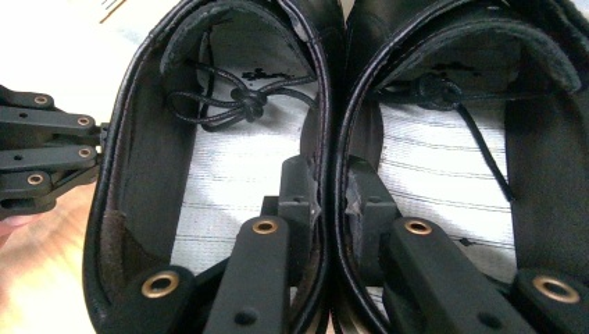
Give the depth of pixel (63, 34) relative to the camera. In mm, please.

Roughly 301mm

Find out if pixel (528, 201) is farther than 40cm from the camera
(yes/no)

No

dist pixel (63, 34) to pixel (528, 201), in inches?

Roughly 16.5in

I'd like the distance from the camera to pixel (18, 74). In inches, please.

Roughly 11.3in

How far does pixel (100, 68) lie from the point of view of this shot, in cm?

Roughly 27.7cm

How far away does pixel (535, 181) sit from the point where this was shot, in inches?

Roughly 6.7in

